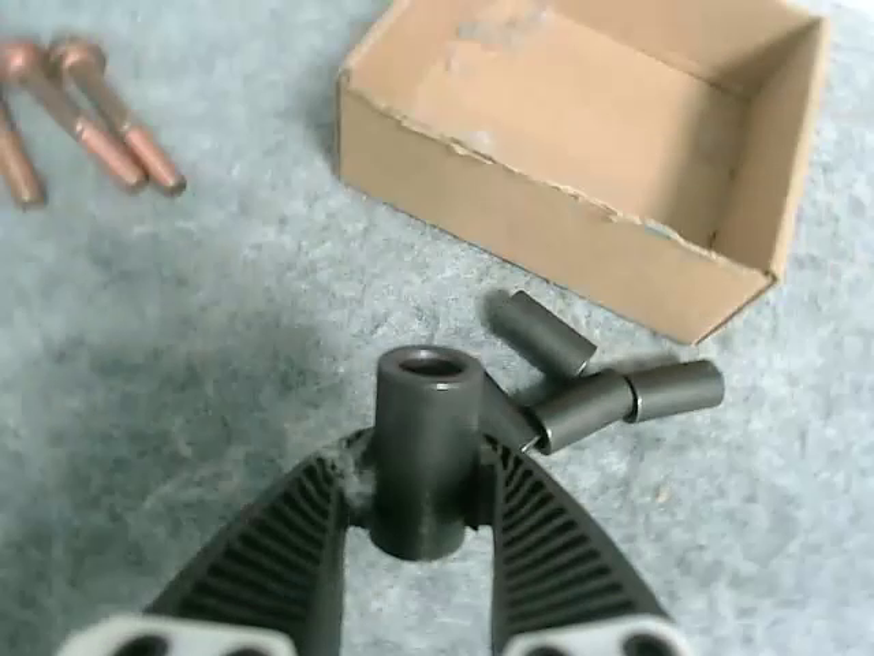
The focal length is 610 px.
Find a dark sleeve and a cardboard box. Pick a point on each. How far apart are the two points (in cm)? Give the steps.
Dark sleeve: at (425, 410), depth ~ 10.0 cm
Cardboard box: at (546, 233), depth ~ 21.1 cm
Gap across the image ~ 5.9 cm
Depth gap = 21.1 - 10.0 = 11.1 cm
Distance = sqrt(gap across the image**2 + depth gap**2) = sqrt(5.9**2 + 11.1**2) = 12.6 cm
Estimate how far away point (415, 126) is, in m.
0.196
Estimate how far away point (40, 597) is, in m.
0.164
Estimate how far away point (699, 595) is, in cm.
19.3
